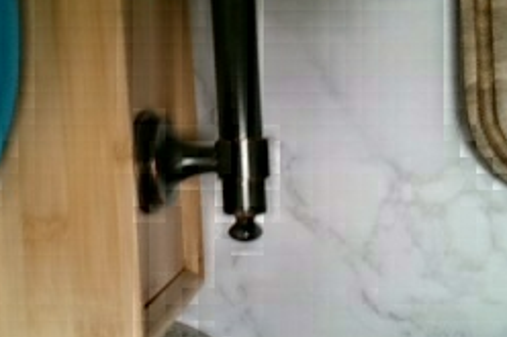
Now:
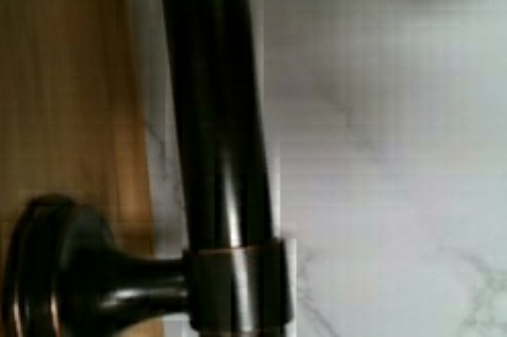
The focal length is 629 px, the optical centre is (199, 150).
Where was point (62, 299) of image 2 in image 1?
[157, 160]
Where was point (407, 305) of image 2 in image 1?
[350, 189]
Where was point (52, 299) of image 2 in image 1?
[151, 160]
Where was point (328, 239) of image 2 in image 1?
[304, 148]
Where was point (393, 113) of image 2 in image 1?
[350, 71]
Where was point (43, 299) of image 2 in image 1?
[147, 159]
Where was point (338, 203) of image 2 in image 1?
[312, 126]
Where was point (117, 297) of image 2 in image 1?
[182, 164]
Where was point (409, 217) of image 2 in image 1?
[355, 136]
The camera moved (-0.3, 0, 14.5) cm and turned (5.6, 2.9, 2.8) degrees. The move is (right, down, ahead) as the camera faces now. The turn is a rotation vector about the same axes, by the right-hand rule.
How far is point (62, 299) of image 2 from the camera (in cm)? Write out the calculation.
Same point in image 1: (157, 160)
Lens distortion: small
Without the rotation = (157, 160) rotated by (-5.6, -2.9, -2.8) degrees = (127, 225)
Parallax in y = 225 − 299 = -74 px
Pixels from centre = 225 − 150 = 75 px
Depth = (focal length × move down − pixels from centre × move ahead) ÷ parallax = (629 × 0 − 75 × 14.5) ÷ (-74) = (0 − 1087.5) ÷ (-74) = -1087.5 ÷ (-74) = 14.7 cm
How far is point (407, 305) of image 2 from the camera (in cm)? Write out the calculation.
Same point in image 1: (350, 189)
Lens distortion: small
Without the rotation = (350, 189) rotated by (-5.6, -2.9, -2.8) degrees = (321, 244)
Parallax in x = 321 − 407 = -86 px
Pixels from centre = 321 − 199 = 122 px
Depth = (focal length × move right − pixels from centre × move ahead) ÷ parallax = (629 × (-0.3) − 122 × 14.5) ÷ (-86) = (-188.7 − 1769) ÷ (-86) = -1957.7 ÷ (-86) = 22.8 cm
